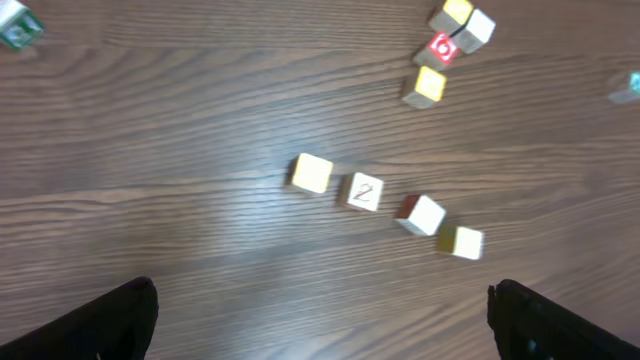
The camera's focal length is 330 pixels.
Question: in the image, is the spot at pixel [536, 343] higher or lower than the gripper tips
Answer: Lower.

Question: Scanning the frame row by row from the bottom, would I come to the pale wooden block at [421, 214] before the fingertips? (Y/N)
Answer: N.

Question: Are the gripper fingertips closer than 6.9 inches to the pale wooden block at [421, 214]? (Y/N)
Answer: N.

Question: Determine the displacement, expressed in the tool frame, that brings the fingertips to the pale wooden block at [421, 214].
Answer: 3.9 inches right, 3.8 inches down, 7.9 inches forward.

